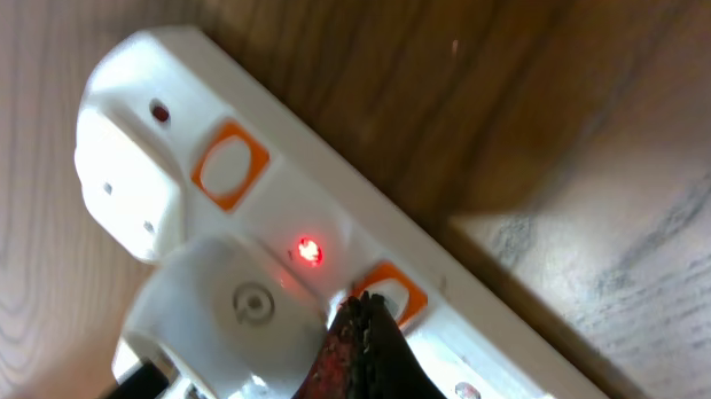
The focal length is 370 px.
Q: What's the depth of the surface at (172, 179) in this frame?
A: Around 10.4 cm
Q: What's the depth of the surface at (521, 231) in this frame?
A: Around 9.6 cm
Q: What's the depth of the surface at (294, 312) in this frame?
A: Around 8.4 cm
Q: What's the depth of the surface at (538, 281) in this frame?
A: Around 10.0 cm
